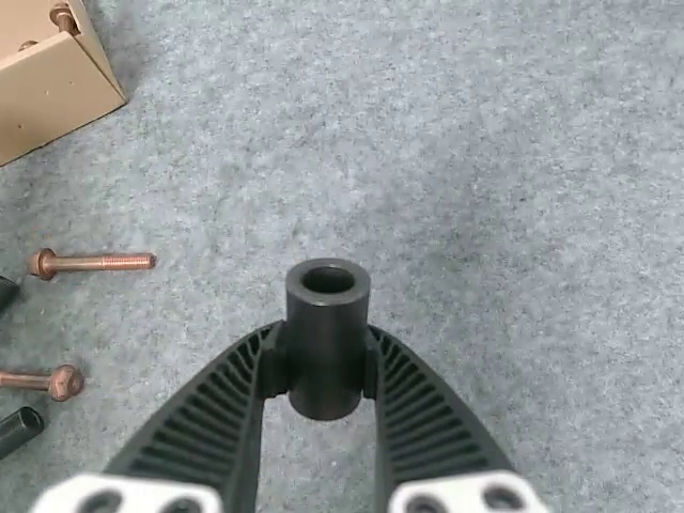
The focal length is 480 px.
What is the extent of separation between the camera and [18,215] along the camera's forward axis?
0.33m

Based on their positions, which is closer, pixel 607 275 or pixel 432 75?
pixel 607 275

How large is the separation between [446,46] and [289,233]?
7.22 inches

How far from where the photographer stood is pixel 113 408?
0.28 m

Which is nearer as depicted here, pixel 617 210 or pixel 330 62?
pixel 617 210

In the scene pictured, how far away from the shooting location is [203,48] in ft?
1.22

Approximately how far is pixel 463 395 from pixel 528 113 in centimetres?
19.5

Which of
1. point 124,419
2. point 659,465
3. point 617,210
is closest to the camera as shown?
point 659,465

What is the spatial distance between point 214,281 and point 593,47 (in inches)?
12.29

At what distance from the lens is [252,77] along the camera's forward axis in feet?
1.18

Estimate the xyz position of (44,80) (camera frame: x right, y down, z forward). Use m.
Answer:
(-0.196, -0.112, 0.306)

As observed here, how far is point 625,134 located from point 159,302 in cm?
32.3

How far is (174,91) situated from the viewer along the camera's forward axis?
35.9cm

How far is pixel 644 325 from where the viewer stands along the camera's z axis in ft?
0.92

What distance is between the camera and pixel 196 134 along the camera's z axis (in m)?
0.34

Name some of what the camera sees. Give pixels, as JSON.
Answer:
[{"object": "held sleeve", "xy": [326, 304]}]

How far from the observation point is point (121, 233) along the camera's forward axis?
32.1 centimetres

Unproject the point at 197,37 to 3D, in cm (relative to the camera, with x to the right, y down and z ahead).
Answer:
(-12.0, -17.0, 37.6)
